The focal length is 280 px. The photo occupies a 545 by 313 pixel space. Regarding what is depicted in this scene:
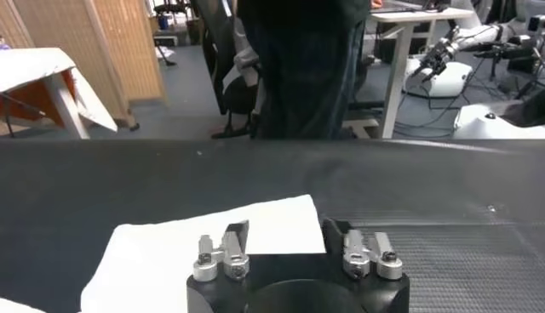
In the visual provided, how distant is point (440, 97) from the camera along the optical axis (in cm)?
228.5

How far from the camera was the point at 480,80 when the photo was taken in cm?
260.4

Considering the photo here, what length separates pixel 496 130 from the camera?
4.341 ft

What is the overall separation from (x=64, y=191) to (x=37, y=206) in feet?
0.078

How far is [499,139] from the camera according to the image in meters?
0.311

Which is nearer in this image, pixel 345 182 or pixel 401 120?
pixel 345 182

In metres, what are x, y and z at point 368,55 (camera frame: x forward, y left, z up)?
(3.248, -1.096, 1.225)

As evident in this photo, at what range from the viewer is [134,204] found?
10.11 inches

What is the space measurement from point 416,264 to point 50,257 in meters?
0.272

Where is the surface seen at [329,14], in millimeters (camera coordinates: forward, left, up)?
(604, -121, 318)

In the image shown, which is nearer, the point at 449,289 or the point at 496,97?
the point at 449,289

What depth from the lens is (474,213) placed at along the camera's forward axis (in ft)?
0.740

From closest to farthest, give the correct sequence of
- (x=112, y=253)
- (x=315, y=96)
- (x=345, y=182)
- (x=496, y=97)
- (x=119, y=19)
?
(x=112, y=253) → (x=345, y=182) → (x=315, y=96) → (x=119, y=19) → (x=496, y=97)

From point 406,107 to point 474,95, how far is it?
0.661 m

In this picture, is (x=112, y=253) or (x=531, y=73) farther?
(x=531, y=73)

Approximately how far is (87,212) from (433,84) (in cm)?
249.7

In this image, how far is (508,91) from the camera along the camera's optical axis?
7.785ft

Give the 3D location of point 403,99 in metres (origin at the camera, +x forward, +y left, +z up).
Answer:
(2.315, -1.071, 0.506)

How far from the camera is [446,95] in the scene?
224.7 cm

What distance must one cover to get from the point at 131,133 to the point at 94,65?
1.644 ft

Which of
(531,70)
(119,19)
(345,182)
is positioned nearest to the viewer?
(345,182)

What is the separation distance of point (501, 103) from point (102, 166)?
79.50 inches

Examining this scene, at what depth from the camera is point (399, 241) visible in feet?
0.682
